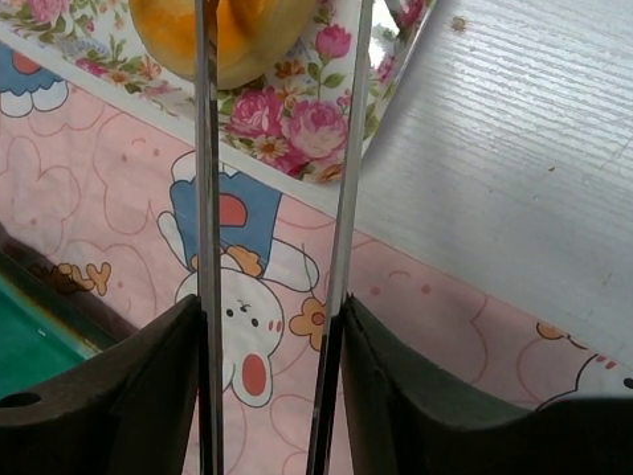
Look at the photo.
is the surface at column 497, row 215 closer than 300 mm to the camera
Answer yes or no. Yes
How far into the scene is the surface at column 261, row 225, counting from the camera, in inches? 9.7 in
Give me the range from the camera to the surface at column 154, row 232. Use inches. 10.8 in
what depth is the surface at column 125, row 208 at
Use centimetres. 27.9 cm
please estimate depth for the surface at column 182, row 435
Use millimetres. 112 mm
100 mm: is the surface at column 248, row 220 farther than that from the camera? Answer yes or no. Yes
